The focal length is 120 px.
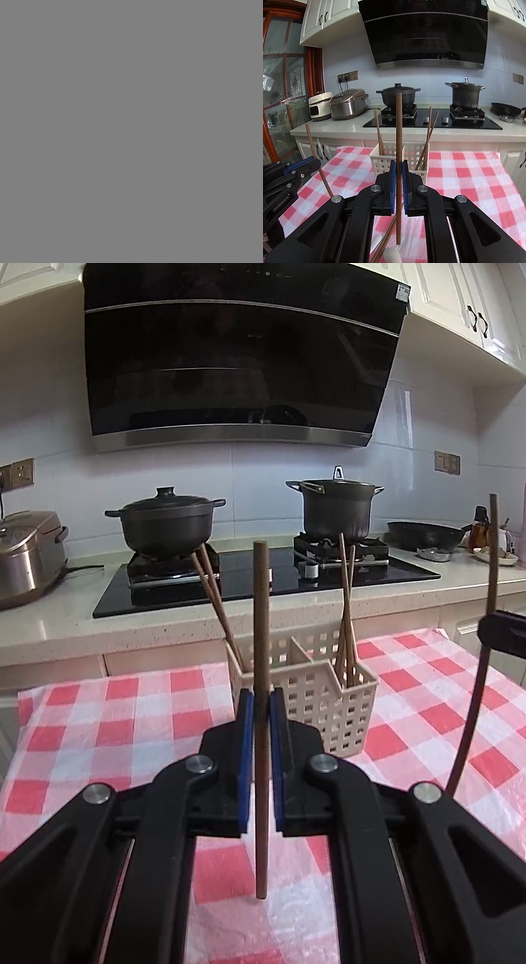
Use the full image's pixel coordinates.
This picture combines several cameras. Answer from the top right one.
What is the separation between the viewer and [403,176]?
3.80 inches

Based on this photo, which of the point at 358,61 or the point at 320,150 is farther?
the point at 358,61

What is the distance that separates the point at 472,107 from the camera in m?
0.655

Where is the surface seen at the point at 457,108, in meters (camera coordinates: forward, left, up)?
(0.688, -0.384, 0.141)

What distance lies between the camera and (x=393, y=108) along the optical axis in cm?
80.2

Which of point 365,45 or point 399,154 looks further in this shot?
point 365,45

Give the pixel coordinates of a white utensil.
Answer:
(391,254)

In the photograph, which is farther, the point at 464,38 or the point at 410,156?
the point at 464,38

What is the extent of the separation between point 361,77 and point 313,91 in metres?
0.645

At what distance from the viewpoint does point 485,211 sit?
0.226 metres

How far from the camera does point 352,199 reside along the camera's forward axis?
7.2cm

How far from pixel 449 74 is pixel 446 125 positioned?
59.9 centimetres

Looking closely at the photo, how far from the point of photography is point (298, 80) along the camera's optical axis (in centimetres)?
104.9

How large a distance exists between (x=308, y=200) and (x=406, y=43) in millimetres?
1071

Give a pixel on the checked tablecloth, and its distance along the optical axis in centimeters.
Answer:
[468,182], 35.2 centimeters

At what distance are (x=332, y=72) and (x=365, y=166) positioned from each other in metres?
1.192

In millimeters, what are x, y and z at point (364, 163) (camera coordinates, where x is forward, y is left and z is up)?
(528, 133, -142)

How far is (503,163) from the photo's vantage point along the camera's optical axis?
507mm

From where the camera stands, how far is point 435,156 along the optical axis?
53.3 cm
